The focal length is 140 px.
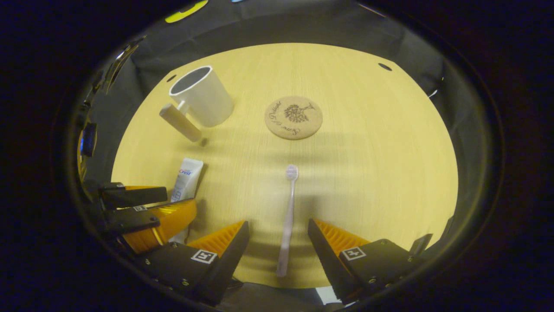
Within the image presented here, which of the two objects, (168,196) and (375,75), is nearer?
(168,196)

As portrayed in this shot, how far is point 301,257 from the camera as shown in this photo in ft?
0.454

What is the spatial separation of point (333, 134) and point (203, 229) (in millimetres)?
255

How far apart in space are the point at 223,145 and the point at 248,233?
0.484 feet

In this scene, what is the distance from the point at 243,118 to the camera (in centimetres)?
21.8

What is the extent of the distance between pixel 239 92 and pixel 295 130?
0.504 ft

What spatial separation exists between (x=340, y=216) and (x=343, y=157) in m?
0.091

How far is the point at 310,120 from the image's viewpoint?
202 millimetres

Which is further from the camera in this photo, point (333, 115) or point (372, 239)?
point (333, 115)

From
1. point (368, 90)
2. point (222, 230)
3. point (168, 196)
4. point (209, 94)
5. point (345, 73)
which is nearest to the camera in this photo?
point (222, 230)

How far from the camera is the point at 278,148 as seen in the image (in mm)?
193

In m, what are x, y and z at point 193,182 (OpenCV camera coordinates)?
(-0.115, 0.036, 0.163)

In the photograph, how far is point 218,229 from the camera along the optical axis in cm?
16.0

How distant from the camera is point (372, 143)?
0.180 metres

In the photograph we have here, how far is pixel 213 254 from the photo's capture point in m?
0.066

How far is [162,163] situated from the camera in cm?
20.8

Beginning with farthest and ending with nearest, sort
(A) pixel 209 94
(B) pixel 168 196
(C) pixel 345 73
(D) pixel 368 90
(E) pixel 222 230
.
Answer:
(C) pixel 345 73
(D) pixel 368 90
(B) pixel 168 196
(A) pixel 209 94
(E) pixel 222 230

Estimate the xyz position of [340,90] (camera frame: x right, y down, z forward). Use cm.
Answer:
(12.6, -15.6, 22.3)

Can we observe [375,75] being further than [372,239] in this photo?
Yes

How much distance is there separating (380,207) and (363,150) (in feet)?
0.334

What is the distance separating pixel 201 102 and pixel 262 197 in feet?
0.553

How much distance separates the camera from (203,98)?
0.499 ft

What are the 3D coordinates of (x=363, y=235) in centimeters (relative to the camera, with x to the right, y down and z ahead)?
(12.0, 11.9, 13.8)
